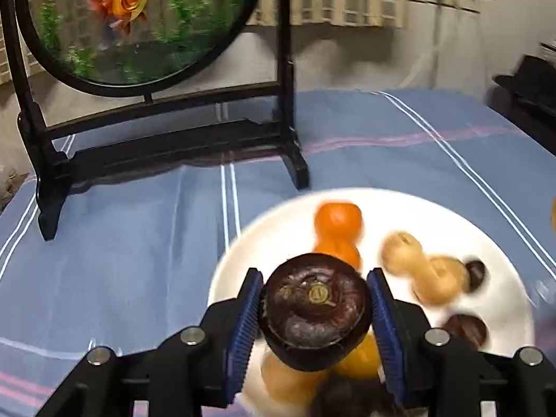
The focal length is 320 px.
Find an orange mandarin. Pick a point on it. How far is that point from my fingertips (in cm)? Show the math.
Where the fingertips would meet: pixel (312, 276), depth: about 13.1 cm
Orange mandarin: pixel (337, 222), depth: about 28.2 cm
Ahead = object depth - fingertip depth = 28.2 - 13.1 = 15.1 cm
Right of the fingertips: about 2.2 cm
Down from the fingertips: about -0.8 cm
Distance = sqrt(ahead^2 + right^2 + down^2) = sqrt(15.1^2 + 2.2^2 + (-0.8)^2) = 15.3 cm
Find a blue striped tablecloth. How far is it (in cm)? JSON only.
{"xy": [104, 259], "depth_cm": 28.0}
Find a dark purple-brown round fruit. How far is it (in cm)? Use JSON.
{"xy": [316, 315], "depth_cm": 10.3}
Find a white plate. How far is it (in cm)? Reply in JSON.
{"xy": [513, 306], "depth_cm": 22.1}
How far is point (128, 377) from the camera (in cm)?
6.4
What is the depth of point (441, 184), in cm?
38.4
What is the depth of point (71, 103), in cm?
86.1
